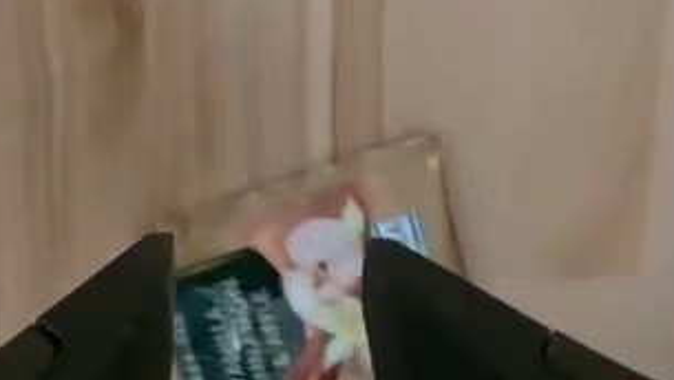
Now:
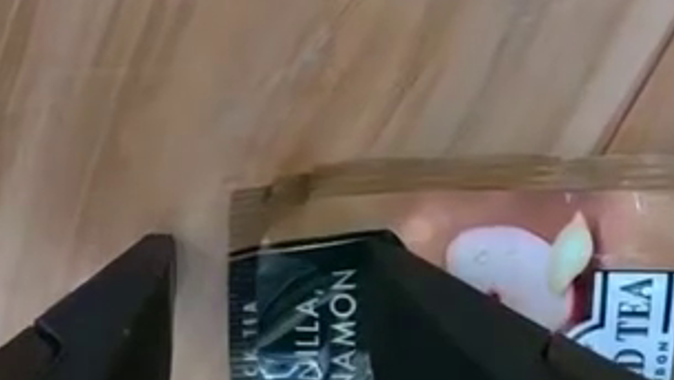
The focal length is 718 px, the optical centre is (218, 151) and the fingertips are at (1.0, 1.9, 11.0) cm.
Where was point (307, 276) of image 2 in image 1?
[205, 292]
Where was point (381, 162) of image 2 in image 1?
[218, 199]
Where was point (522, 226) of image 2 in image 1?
[322, 215]
